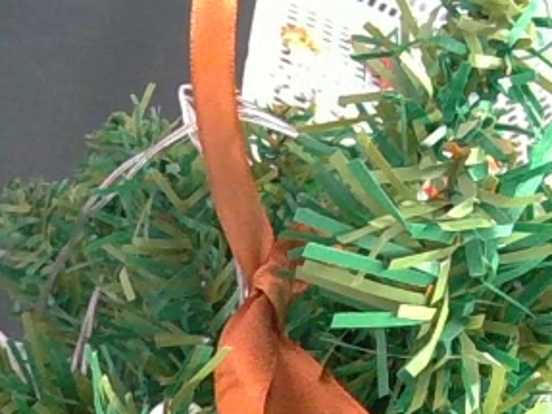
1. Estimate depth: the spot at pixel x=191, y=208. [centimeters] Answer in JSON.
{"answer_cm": 16.9}
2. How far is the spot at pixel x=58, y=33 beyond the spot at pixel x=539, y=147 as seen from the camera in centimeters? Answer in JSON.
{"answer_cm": 39.8}
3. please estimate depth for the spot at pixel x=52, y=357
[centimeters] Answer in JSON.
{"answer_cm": 17.2}
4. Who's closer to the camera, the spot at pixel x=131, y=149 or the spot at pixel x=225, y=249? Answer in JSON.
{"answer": "spot at pixel x=225, y=249"}
